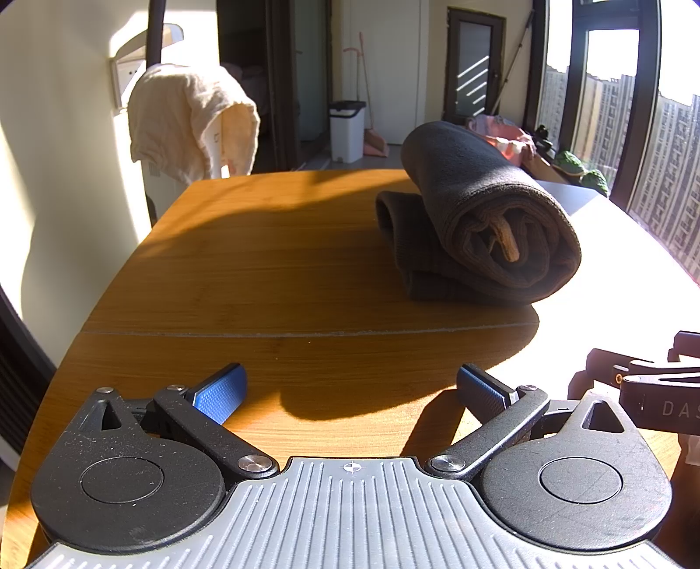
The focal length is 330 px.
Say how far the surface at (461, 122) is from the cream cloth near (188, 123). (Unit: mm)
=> 2381 millimetres
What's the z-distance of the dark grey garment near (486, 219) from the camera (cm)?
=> 15.4 centimetres
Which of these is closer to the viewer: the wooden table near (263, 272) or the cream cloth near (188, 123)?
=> the wooden table
